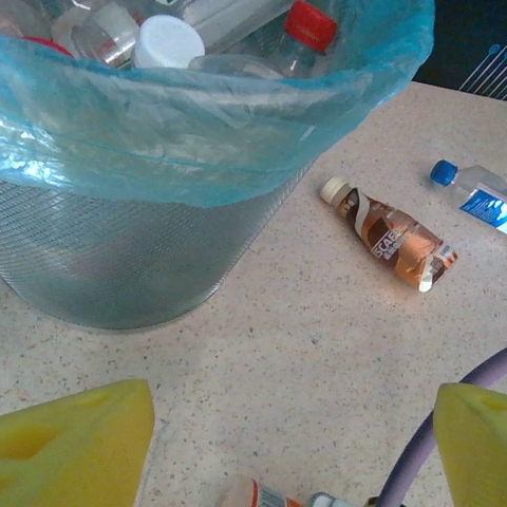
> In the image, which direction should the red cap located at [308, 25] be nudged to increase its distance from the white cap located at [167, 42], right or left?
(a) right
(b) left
a
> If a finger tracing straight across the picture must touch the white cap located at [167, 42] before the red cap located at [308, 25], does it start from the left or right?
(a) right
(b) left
b
